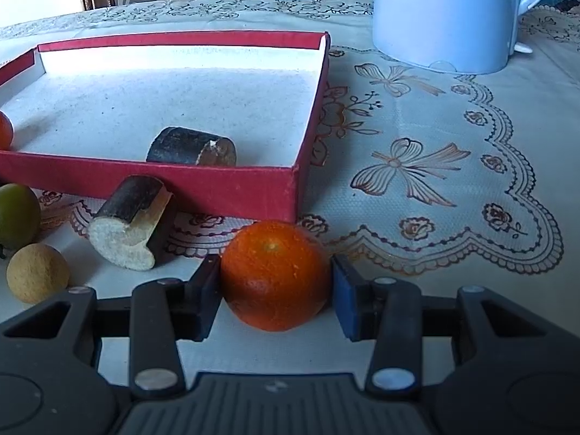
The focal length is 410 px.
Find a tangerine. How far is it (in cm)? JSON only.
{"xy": [276, 277], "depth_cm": 12.1}
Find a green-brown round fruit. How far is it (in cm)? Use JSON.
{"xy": [11, 214], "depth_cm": 17.5}
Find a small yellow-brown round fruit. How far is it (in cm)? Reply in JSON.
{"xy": [38, 273], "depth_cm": 14.9}
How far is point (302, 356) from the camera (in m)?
0.136
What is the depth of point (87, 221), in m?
0.201
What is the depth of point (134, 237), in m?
0.163
